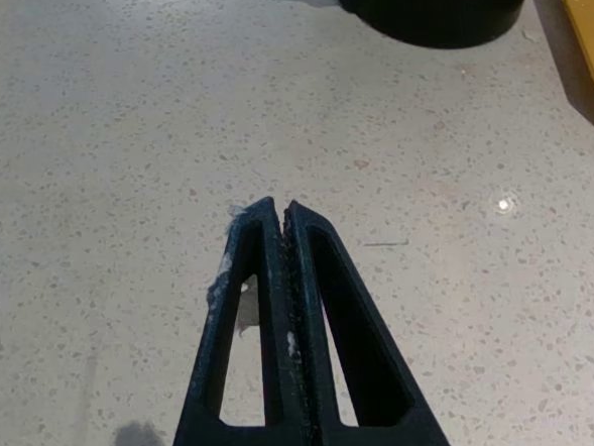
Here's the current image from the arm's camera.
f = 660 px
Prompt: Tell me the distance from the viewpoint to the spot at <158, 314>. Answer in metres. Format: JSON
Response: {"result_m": 0.338}

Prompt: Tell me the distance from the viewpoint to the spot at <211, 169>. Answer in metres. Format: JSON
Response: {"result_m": 0.399}

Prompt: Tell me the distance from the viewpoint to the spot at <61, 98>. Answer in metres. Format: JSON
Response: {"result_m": 0.420}

